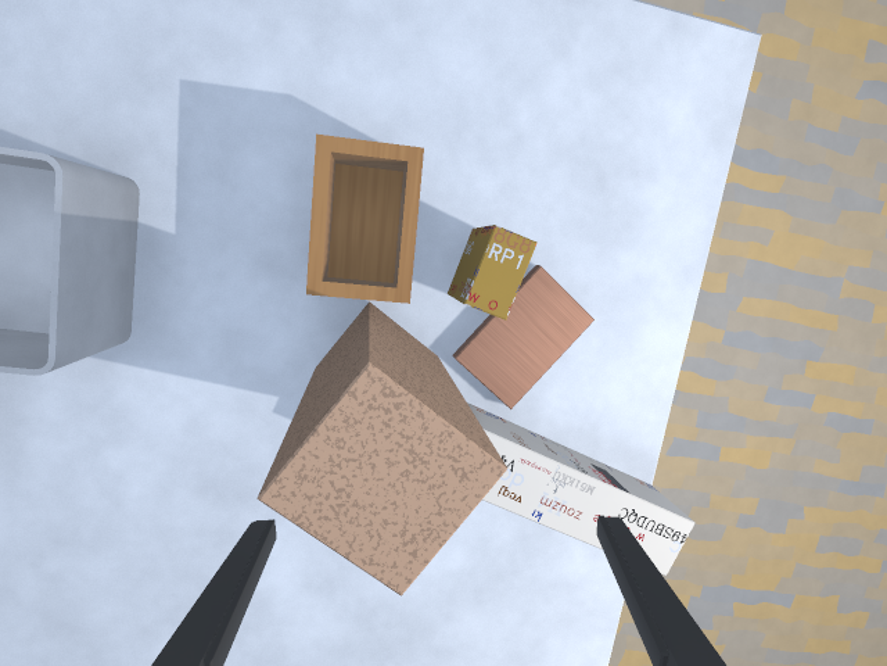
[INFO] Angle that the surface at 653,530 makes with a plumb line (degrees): 90
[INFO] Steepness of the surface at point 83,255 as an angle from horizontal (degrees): 90
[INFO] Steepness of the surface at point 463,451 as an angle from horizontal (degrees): 0
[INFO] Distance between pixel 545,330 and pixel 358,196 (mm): 149
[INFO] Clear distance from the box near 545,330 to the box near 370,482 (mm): 10
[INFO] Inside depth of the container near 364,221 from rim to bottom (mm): 43
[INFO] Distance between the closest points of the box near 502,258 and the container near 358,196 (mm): 28
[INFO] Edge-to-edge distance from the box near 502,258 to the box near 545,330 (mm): 7
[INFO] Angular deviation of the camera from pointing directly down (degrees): 12
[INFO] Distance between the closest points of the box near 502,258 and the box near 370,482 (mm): 36
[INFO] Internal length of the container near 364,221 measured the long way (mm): 70
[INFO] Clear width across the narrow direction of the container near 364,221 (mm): 42
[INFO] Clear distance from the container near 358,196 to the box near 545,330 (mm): 51
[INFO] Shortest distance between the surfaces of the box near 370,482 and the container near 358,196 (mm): 6
